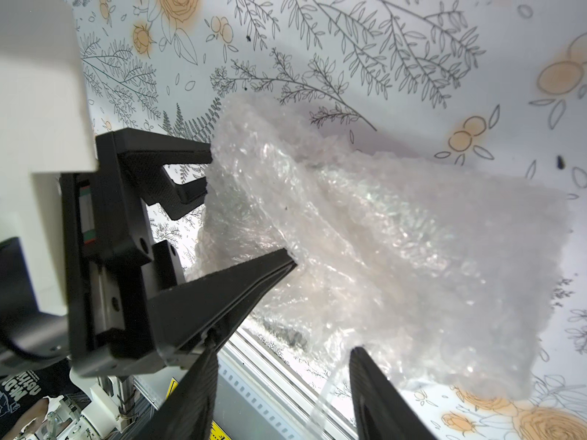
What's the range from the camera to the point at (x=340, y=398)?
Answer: Maybe 249 millimetres.
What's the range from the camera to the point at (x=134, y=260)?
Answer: Maybe 105 millimetres.
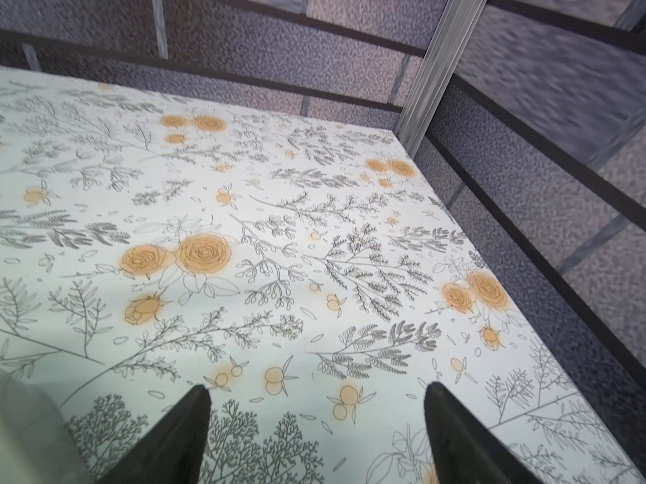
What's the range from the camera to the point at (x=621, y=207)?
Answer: Maybe 247 millimetres.
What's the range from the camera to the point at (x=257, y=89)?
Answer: Maybe 425 millimetres.
